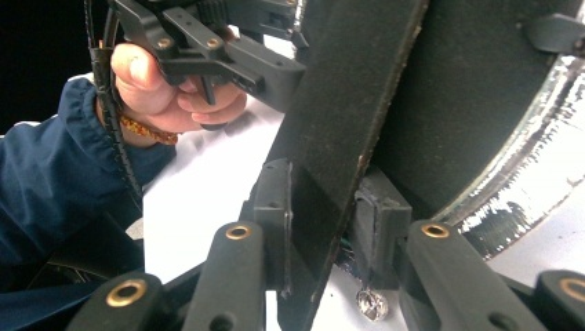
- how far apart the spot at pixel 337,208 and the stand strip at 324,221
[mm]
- They're about 6 mm apart.
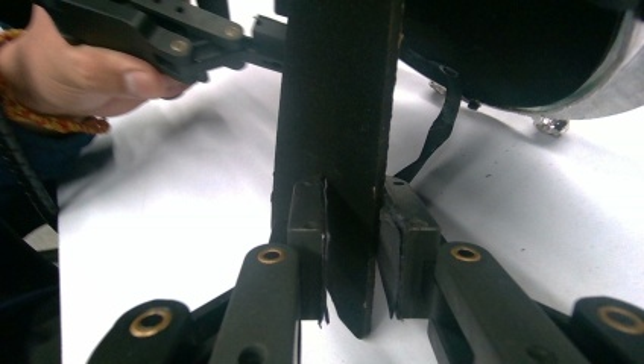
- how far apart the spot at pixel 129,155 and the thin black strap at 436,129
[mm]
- They're about 237 mm apart.
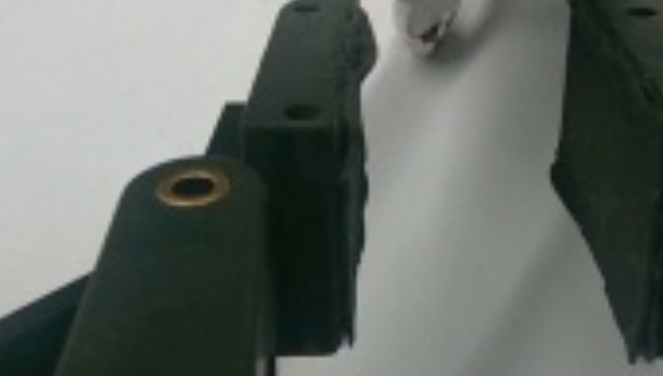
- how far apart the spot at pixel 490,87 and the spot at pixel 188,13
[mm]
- They're about 70 mm apart.
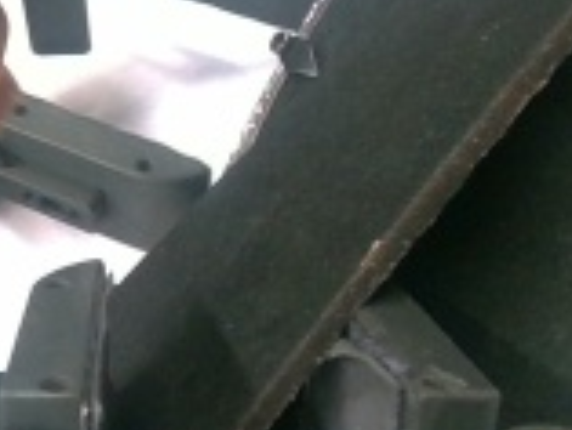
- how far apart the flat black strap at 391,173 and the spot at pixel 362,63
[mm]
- They're about 35 mm apart.
